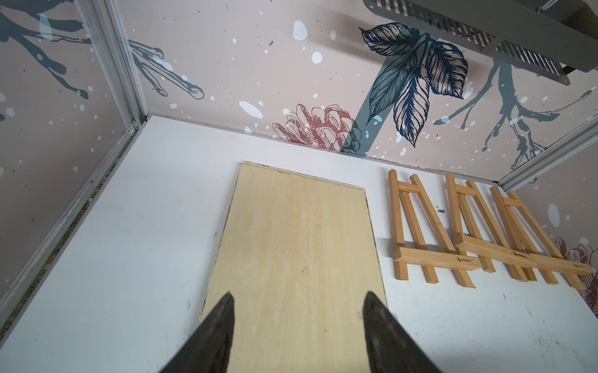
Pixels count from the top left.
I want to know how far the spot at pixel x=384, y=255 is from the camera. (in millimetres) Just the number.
451
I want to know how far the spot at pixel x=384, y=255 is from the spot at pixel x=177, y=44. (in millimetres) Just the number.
595
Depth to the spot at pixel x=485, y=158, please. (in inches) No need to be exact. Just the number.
28
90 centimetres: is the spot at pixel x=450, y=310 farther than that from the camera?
No.
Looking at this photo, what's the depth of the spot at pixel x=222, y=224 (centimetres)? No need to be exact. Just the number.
39
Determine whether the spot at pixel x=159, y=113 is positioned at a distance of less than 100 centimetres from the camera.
Yes.
